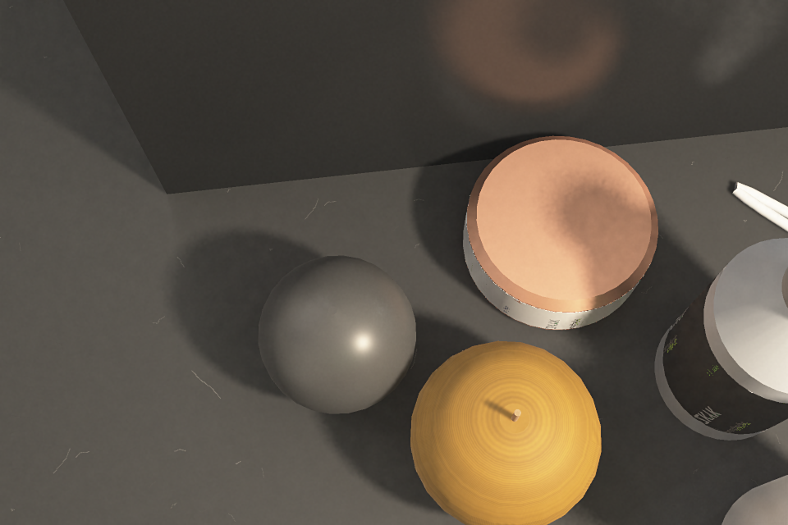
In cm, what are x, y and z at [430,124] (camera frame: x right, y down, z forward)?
(1.6, -6.2, 43.6)

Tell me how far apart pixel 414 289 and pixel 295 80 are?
0.12m

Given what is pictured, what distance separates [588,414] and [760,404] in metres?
0.06

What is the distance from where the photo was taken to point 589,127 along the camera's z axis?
45.8cm

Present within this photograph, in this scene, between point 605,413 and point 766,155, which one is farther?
point 766,155

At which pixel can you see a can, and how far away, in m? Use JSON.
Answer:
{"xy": [559, 232], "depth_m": 0.425}

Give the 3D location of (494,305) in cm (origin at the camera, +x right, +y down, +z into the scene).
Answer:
(4.6, 2.0, 44.5)

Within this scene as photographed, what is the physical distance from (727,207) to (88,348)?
1.012 feet

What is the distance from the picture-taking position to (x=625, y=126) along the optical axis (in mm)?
461

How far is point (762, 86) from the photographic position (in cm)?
44.0

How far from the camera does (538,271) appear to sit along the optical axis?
0.42 m

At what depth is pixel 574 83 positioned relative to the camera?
16.41 inches

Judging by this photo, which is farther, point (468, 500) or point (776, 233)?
point (776, 233)

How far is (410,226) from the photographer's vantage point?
46.4 cm

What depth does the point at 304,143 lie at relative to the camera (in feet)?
1.44

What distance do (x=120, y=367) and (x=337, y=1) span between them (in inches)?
7.88

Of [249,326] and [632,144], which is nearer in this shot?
[249,326]

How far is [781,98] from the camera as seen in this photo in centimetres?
45.3
